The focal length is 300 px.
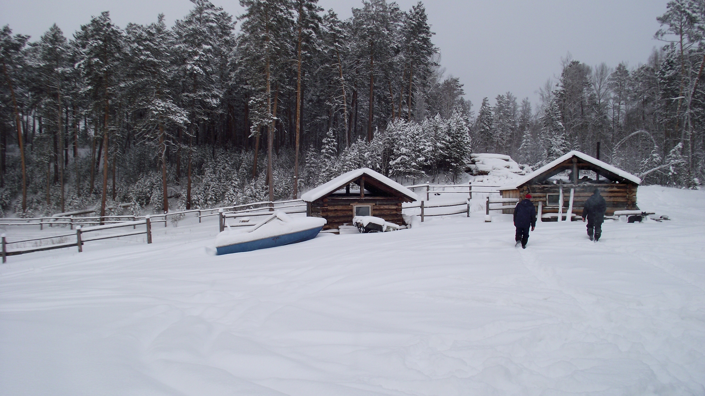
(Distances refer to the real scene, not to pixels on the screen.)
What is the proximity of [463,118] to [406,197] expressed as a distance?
18898 mm

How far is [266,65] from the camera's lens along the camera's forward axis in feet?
70.8

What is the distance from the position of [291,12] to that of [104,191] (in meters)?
19.5

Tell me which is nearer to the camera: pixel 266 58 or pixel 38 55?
pixel 266 58

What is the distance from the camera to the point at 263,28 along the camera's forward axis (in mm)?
20969

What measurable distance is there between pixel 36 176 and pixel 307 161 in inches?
1085

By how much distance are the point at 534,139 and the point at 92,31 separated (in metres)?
53.6

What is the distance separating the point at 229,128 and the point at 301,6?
17.8 m

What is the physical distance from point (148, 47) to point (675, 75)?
4526cm

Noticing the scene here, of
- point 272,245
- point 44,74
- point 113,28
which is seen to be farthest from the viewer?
point 44,74

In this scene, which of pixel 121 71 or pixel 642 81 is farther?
pixel 642 81

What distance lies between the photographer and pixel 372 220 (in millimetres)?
13320

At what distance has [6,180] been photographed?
98.6 feet

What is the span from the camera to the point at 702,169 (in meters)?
25.8

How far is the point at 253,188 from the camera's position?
2531 centimetres

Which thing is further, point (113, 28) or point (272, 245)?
point (113, 28)

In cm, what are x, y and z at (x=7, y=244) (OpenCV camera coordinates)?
(-1278, 172, 1110)

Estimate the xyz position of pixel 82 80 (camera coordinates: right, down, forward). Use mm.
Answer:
(-24561, -10719, 27328)

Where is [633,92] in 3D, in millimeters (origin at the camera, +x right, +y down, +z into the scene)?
(29784, -11156, 31828)

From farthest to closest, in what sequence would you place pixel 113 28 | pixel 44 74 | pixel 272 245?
pixel 44 74, pixel 113 28, pixel 272 245

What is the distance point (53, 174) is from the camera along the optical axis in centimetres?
3158

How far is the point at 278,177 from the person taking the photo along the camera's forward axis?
1088 inches

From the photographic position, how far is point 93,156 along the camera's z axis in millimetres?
28531
